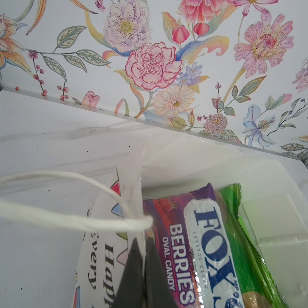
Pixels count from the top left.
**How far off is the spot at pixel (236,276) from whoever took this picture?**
From the viewpoint of this photo, the spot at pixel (236,276) is 6.1 inches away.

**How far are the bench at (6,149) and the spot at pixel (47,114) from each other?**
The spot at pixel (47,114) lies at a distance from the bench at (6,149) of about 5.5 inches.

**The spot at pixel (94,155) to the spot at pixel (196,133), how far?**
A string stretched from the spot at pixel (94,155) to the spot at pixel (196,133) would measure 16.2 inches.

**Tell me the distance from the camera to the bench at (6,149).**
The scene depth at the bench at (6,149) is 14.5 inches.

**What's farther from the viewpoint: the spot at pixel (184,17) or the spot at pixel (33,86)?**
Looking at the spot at pixel (184,17) and the spot at pixel (33,86), the one further back is the spot at pixel (33,86).

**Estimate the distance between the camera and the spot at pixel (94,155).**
From where the picture was taken, the spot at pixel (94,155) is about 17.0 inches away.

